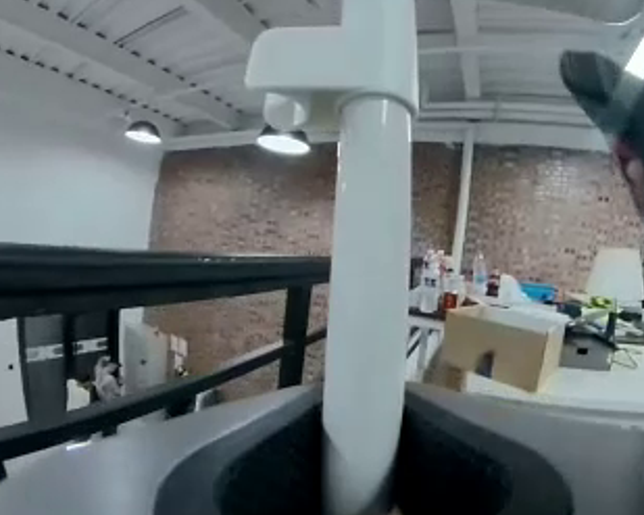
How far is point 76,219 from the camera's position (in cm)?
446.9

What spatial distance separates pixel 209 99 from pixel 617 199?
5.626 metres

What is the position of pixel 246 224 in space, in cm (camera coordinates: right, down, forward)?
(-116.3, -51.0, 479.4)

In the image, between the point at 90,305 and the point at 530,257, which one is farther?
the point at 530,257

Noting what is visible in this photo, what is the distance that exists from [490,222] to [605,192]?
1355 mm

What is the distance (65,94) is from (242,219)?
3.487 m

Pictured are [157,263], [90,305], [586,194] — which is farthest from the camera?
[586,194]

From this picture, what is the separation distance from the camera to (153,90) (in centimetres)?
363.1

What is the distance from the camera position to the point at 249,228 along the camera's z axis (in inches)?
187.76

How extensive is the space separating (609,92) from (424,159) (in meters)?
3.855

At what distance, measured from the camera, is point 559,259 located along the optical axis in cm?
287.7

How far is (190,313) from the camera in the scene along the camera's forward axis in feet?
17.484

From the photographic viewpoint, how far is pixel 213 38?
2884 millimetres

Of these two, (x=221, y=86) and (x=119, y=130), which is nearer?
(x=221, y=86)

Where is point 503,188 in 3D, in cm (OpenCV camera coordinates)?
(205.0, -76.8, 317.1)

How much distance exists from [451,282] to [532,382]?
0.959 meters

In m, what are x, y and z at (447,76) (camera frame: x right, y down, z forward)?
(1.355, -1.989, 2.962)

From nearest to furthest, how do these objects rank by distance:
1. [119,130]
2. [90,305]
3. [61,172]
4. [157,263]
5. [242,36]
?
[90,305]
[157,263]
[242,36]
[61,172]
[119,130]

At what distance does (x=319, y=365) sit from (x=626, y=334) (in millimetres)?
3552

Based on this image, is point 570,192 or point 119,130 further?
point 119,130

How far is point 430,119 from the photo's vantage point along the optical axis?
3.452 meters

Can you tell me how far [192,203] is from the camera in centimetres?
538.4

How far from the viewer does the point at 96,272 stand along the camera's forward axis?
35.2 centimetres
